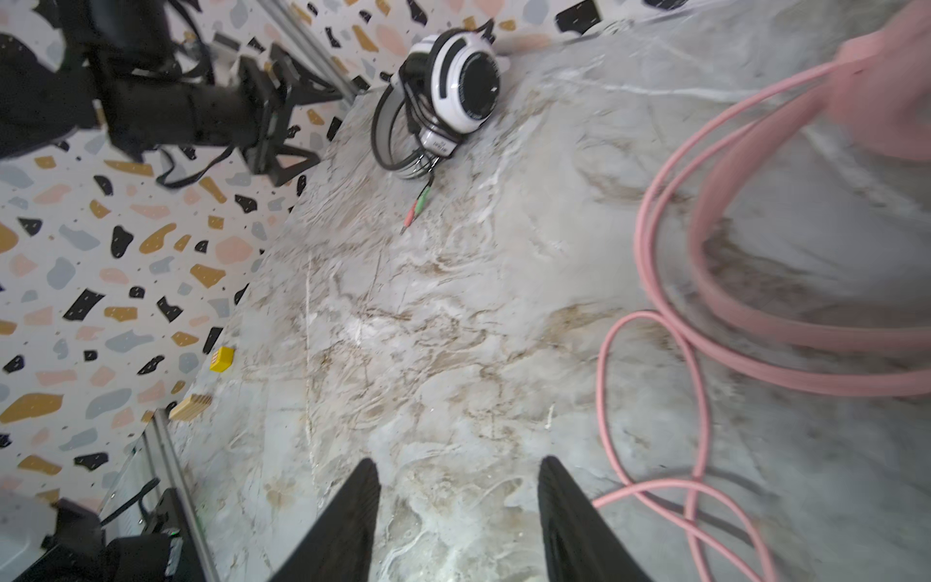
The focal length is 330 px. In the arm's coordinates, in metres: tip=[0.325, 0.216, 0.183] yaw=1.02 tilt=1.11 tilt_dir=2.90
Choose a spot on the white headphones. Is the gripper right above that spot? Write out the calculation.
White headphones: pixel (444, 86)
Spot straight below the gripper: (587, 490)
Offset right in the image: about -0.060 m
Offset up in the image: about 0.373 m
Image right, in the arm's axes = (cos(yaw), sin(yaw)) = (cos(1.02), sin(1.02)) = (0.523, 0.852)
Image up, in the arm's axes = (-sin(yaw), cos(yaw)) = (-0.852, 0.523)
Move = offset right * image right + offset up * image up = -0.060 * (0.523, 0.852) + 0.373 * (-0.852, 0.523) = (-0.349, 0.144) m
Target = tip + move = (0.325, 0.216) + (-0.349, 0.144) = (-0.024, 0.360) m
Distance to move = sqrt((-0.349)^2 + 0.144^2) = 0.378 m
Lined up (within 0.02 m)? 0.378 >= 0.02, so no
